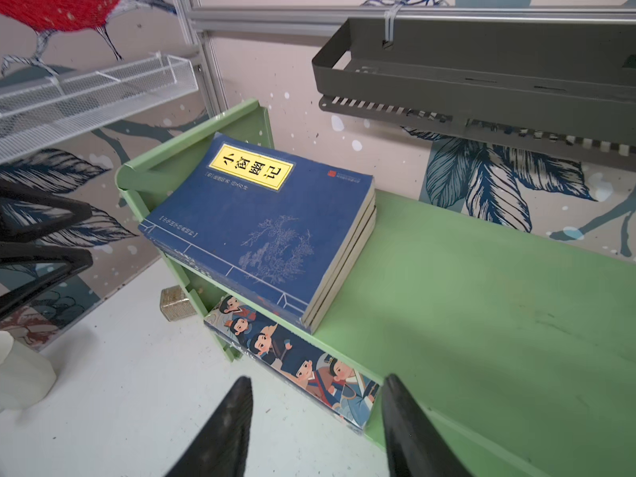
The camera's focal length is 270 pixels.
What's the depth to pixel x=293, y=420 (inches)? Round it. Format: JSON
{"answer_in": 16}
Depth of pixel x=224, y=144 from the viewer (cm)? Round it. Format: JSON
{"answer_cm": 29}
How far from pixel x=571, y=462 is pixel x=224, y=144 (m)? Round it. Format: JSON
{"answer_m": 0.35}
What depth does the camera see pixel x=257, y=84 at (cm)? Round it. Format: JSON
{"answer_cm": 63}
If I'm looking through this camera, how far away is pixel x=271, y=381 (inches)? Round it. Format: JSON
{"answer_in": 18}
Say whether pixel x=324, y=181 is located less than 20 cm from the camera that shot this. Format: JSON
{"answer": false}
